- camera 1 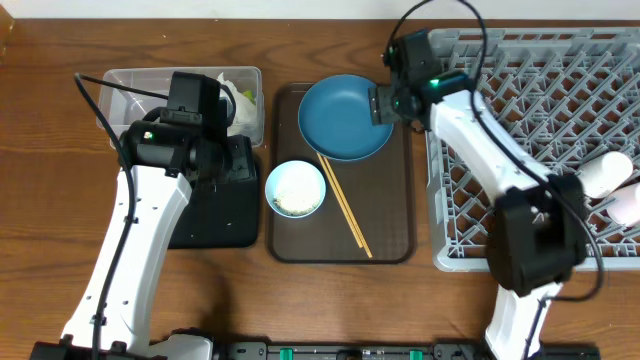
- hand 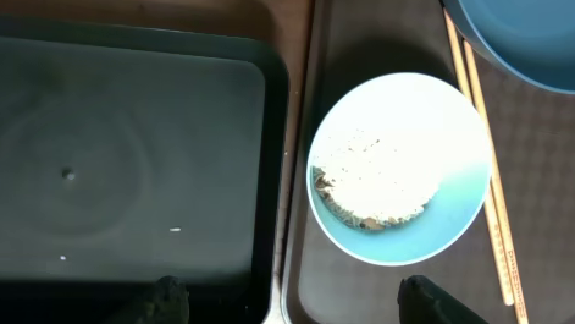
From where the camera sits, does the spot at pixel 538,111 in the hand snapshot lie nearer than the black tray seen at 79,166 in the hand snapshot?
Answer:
nope
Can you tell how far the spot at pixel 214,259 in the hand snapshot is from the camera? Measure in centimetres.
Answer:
28.2 centimetres
